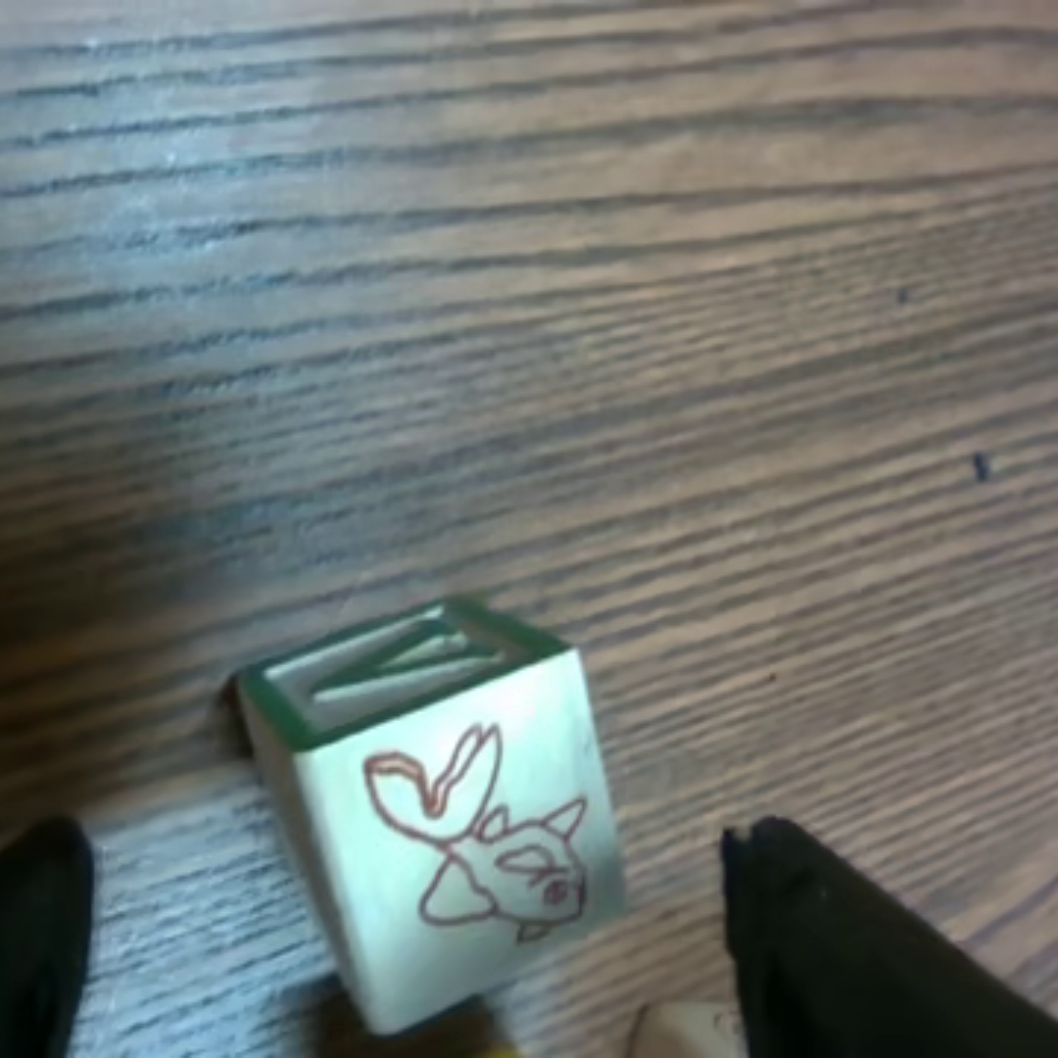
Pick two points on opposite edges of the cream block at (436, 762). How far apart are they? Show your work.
Physical size ~ 4.0 cm
Opposite edges: (374, 624), (525, 959)
Apparent size = sqrt((525 - 374)**2 + (959 - 624)**2) = 367 px
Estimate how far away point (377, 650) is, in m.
0.110
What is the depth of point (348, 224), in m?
0.110
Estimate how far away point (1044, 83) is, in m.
0.144
